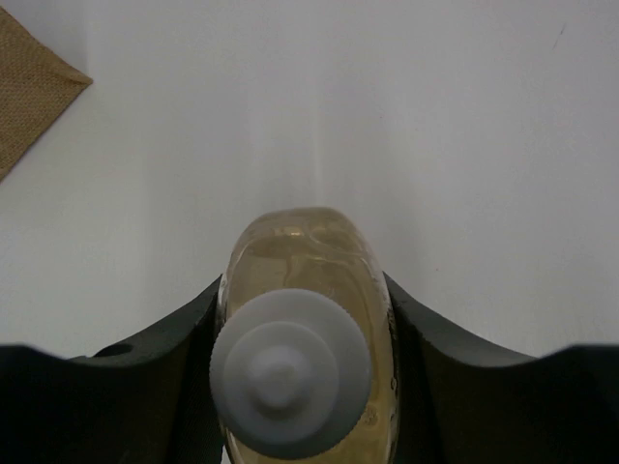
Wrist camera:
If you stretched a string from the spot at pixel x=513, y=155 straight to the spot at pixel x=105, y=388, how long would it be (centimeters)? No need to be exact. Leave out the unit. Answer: 28
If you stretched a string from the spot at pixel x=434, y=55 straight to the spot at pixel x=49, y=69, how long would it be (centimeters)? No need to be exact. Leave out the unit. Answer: 28
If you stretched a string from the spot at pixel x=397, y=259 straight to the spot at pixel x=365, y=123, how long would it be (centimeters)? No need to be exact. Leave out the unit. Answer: 10
